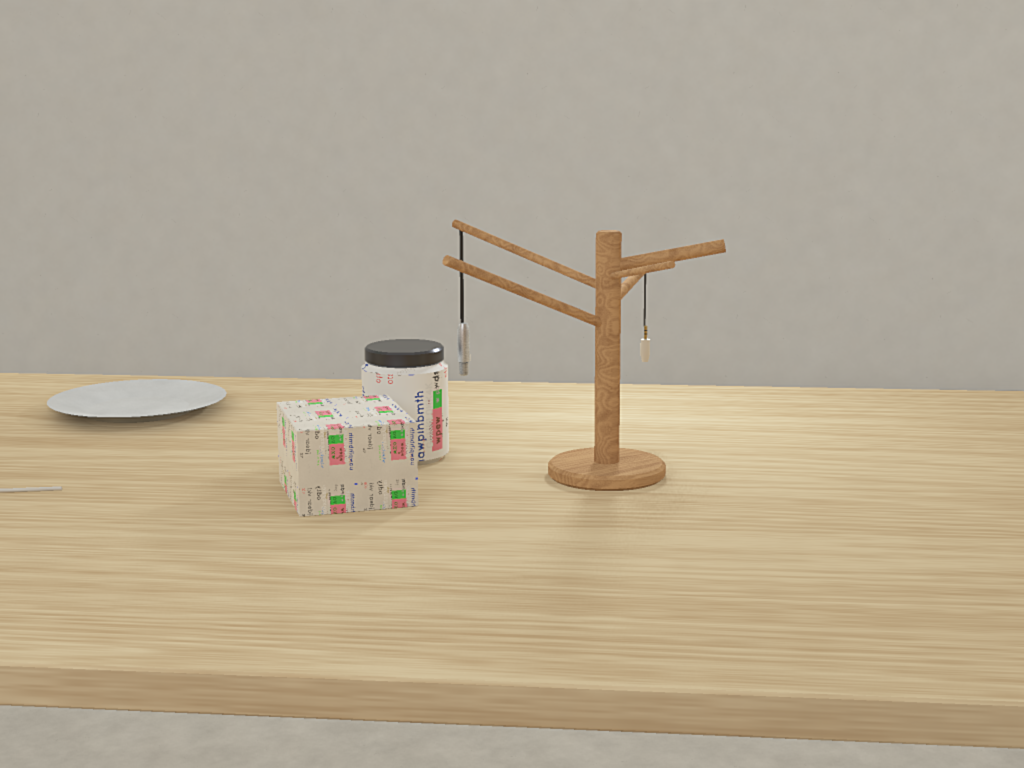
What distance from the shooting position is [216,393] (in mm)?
1665

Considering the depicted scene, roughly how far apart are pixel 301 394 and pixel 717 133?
334.7 cm

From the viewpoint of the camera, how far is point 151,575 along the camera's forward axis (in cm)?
111.1

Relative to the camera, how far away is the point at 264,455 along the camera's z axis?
4.766 ft

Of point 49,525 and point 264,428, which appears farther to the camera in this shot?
point 264,428

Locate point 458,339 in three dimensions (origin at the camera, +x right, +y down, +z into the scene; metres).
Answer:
(-0.052, -0.043, 1.442)

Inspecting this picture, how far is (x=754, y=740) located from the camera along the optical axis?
239.1 centimetres

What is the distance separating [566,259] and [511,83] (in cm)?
60.3

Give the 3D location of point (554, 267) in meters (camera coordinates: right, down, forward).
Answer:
(0.039, -0.107, 1.365)

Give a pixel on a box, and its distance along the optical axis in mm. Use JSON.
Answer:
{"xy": [347, 455], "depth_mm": 1253}

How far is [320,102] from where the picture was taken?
4892mm

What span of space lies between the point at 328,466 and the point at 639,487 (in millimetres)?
281

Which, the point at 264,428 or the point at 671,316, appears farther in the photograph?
the point at 671,316

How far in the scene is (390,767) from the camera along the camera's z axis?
7.562ft

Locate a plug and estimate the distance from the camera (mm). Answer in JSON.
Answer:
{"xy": [463, 348], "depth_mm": 1442}

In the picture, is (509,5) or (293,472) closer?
(293,472)

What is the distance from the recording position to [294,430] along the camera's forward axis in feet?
4.096

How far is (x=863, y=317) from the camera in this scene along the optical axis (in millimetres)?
4931

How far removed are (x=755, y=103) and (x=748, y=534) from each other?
149.52 inches
